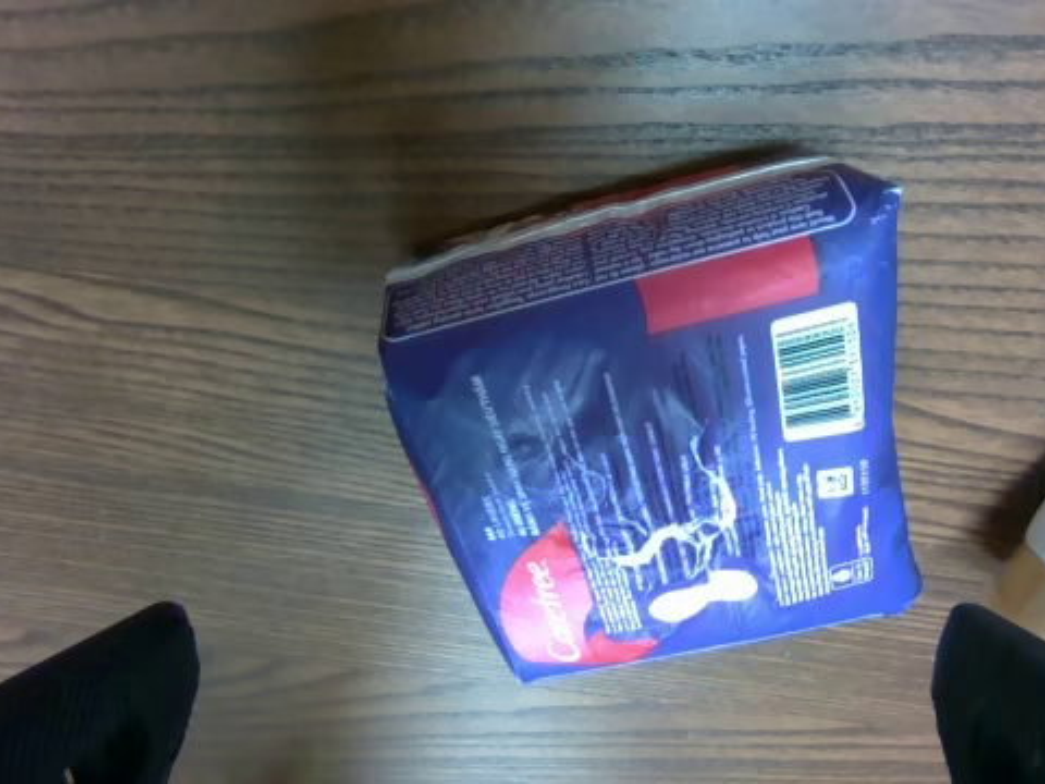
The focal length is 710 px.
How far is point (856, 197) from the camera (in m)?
0.148
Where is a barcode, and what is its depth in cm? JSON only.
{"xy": [813, 336], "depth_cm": 15.4}
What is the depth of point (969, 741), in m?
0.083
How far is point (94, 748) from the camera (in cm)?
7.3
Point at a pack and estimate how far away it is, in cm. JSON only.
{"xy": [638, 345], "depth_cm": 15.4}
